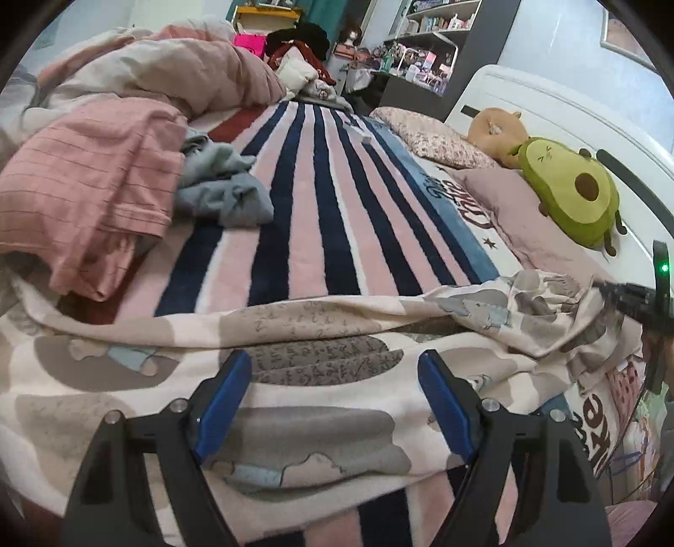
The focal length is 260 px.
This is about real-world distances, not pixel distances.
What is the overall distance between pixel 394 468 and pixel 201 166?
1.054 feet

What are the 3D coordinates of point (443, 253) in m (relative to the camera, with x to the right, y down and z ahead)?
(0.158, -0.043, 0.348)

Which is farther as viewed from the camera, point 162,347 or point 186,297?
point 186,297

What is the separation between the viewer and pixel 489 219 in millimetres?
516

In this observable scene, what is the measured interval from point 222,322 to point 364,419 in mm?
105

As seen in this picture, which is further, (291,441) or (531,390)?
(531,390)

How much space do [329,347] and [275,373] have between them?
4.2 centimetres

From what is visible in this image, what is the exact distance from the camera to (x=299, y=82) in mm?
1332

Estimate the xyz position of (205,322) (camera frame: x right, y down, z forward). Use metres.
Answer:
(-0.082, 0.025, 0.150)

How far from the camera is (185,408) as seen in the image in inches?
2.63

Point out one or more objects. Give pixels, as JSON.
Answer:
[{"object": "white headboard", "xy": [547, 110]}, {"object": "crumpled pink checked garment", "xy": [89, 181]}]

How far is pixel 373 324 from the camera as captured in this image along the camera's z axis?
0.193 m

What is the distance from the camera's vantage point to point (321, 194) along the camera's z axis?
365 mm

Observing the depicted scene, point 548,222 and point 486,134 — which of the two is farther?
point 486,134

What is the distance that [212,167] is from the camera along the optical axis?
0.252 meters

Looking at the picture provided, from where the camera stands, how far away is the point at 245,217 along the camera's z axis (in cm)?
24.9

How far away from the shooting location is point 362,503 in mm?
108

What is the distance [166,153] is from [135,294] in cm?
11.9
